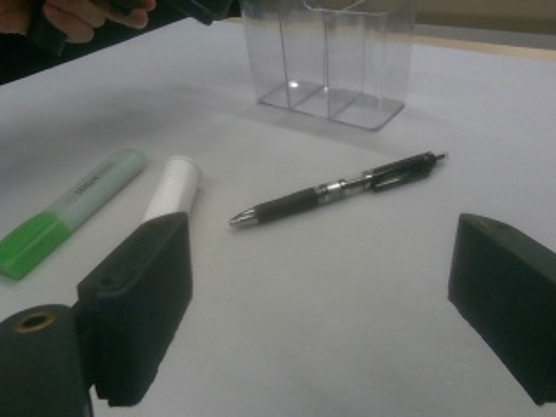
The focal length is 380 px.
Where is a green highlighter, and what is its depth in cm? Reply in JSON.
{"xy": [39, 235], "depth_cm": 21.9}
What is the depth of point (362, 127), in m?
0.301
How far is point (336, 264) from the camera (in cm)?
19.8
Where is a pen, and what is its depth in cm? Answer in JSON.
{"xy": [407, 169], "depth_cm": 24.2}
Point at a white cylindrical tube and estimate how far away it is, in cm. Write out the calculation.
Position in the image: (172, 198)
Edges: (158, 186), (192, 200)
Span in pixels = √((192 − 158)² + (200 − 186)²) = 37 px
True span ≈ 2.2 cm
Distance = focal length × true span / span in pixels = 380 × 2.2 / 37 = 22.6 cm
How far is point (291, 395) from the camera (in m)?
0.149
